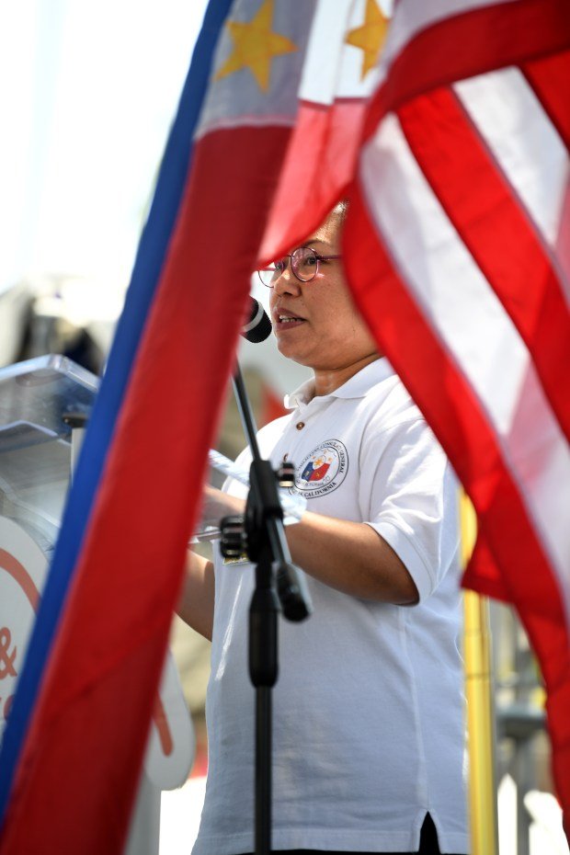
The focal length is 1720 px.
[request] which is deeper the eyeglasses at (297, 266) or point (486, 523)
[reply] the eyeglasses at (297, 266)
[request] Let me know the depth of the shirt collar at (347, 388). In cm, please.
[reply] 198.7 centimetres
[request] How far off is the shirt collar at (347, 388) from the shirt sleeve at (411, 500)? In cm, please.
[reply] 19.5 centimetres
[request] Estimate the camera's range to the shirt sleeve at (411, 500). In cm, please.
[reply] 185.0 centimetres
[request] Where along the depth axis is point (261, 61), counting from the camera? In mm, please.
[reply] 1595 millimetres
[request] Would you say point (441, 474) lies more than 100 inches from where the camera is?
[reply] no
